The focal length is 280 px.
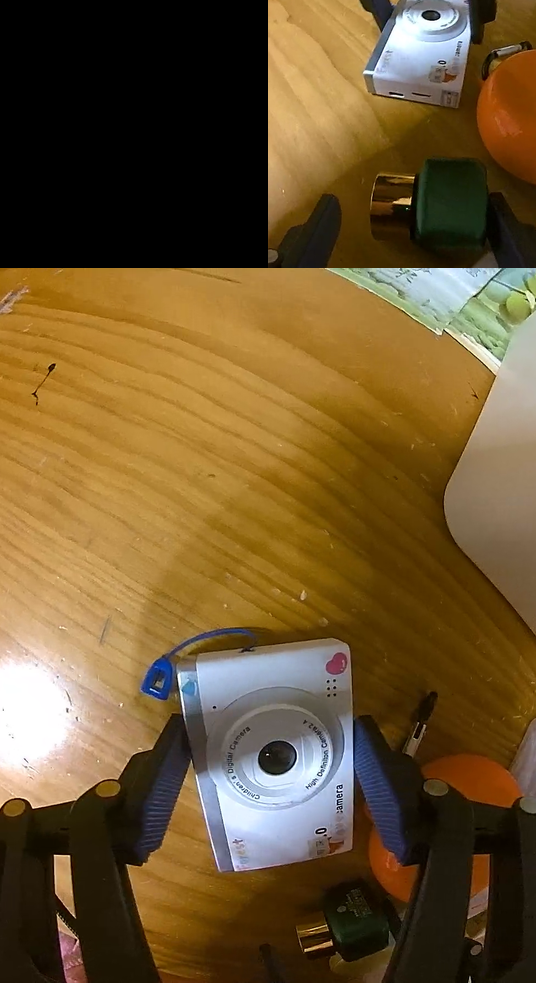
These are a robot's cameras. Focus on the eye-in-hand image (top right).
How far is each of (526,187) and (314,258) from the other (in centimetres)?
10.8

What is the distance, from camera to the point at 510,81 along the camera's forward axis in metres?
0.124

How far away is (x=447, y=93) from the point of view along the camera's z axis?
15.0cm

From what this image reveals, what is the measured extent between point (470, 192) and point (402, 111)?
76 mm

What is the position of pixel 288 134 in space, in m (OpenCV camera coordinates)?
(-0.068, 0.001, 0.163)

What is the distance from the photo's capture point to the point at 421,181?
107 mm

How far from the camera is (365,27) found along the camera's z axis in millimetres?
206

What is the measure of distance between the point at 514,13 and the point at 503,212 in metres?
0.178

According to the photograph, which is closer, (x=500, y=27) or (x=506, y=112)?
(x=506, y=112)

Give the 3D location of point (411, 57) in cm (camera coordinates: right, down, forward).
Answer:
(0.5, -4.4, 16.0)

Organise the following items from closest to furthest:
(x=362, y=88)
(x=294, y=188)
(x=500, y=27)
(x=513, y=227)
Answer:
(x=513, y=227)
(x=294, y=188)
(x=362, y=88)
(x=500, y=27)

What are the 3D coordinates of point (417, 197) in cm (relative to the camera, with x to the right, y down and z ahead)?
(0.6, 2.4, 10.7)

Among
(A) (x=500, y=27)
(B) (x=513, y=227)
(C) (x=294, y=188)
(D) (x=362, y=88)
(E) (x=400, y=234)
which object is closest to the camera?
(B) (x=513, y=227)

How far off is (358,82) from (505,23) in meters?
0.123

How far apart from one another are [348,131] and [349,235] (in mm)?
59

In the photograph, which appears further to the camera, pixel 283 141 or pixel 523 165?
pixel 283 141

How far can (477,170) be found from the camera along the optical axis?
107 millimetres

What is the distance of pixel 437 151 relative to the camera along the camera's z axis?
0.494 ft

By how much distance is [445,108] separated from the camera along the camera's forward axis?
0.164m

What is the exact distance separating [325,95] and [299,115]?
21mm

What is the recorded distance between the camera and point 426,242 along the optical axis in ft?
0.329

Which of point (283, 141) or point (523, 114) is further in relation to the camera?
point (283, 141)

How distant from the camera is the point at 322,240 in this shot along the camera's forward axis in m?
0.091
